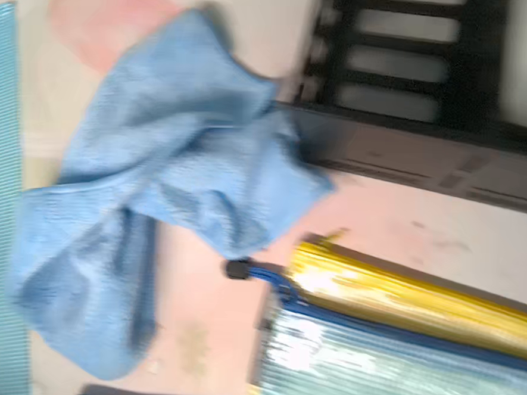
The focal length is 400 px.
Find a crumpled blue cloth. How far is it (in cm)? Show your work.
Pixel: (167, 181)
Edges: (18, 310), (272, 82)
Span in pixels = √((272 − 18)² + (310 − 82)²) = 341 px
Actual span ≈ 22.9 cm
Distance from the camera = focal length × actual span / span in pixels = 400 × 22.9 / 341 = 26.9 cm
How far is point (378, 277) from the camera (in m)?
0.24
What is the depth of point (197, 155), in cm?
26.6
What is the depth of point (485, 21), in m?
0.25
